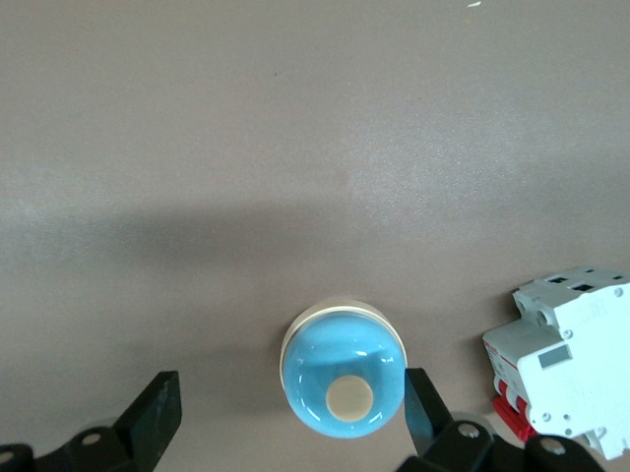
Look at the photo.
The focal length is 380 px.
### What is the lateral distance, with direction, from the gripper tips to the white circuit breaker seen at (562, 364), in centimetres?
11.8 cm to the right

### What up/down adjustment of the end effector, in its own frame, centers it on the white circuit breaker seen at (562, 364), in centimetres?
0.4 cm up

